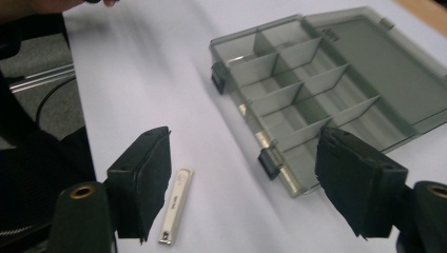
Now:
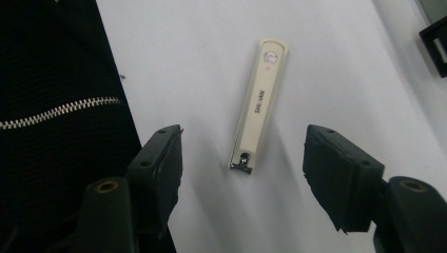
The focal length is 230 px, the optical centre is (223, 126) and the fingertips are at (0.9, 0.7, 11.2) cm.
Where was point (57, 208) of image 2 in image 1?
out of view
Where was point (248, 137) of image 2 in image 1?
[167, 222]
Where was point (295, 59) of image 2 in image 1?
[198, 175]
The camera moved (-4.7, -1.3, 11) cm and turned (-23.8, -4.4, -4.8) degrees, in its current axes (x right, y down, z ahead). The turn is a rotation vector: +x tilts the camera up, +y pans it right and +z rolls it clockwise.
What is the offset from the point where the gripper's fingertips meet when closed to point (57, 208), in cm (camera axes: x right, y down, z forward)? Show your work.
Match in image 1: out of view, so can't triangulate
Estimated depth ≈ 12.3 cm
Right of the camera = (x − centre x) × depth ÷ focal length = (57 − 223) × 12.3 ÷ 230 = -8.9 cm
Down from the camera = (y − centre y) × depth ÷ focal length = (208 − 126) × 12.3 ÷ 230 = 4.4 cm
Offset = (right, down, depth) − fingertips = (-8.9, 4.4, 12.3) − (0.9, 0.7, 11.2) = (-9.8, 3.7, 1.1) cm
Would closing now pinch that exact spot? no
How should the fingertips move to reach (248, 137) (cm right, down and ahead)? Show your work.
Match in image 1: (167, 222)
Lens distortion: small
Without the rotation = (167, 222) rotated by (23.8, 4.4, 4.8) degrees = (186, 117)
Parallax in x = 186 − 248 = -62 px
Pixels from centre = 186 − 223 = -37 px
Depth = (focal length × move right − pixels from centre × move ahead) ÷ parallax = (230 × (-4.7) − (-37) × 11) ÷ (-62) = (-1081 − (-407)) ÷ (-62) = -674 ÷ (-62) = 10.9 cm
Right of the camera = (x − centre x) × depth ÷ focal length = (248 − 223) × 10.9 ÷ 230 = 1.2 cm
Down from the camera = (y − centre y) × depth ÷ focal length = (137 − 126) × 10.9 ÷ 230 = 0.5 cm
Offset = (right, down, depth) − fingertips = (1.2, 0.5, 10.9) − (0.9, 0.7, 11.2) = (0.3, -0.2, -0.3) cm
Would closing now pinch that exact spot? yes
